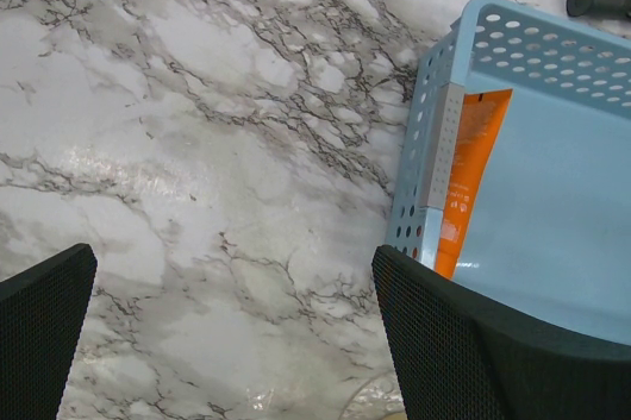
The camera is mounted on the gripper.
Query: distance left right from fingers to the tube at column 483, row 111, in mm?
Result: right by 172mm
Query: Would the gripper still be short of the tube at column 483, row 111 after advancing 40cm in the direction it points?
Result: no
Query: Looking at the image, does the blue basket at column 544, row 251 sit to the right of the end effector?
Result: yes
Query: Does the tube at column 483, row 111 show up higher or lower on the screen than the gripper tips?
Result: higher
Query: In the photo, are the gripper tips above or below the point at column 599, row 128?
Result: below
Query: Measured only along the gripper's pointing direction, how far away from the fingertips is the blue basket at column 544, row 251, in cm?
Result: about 12.8cm
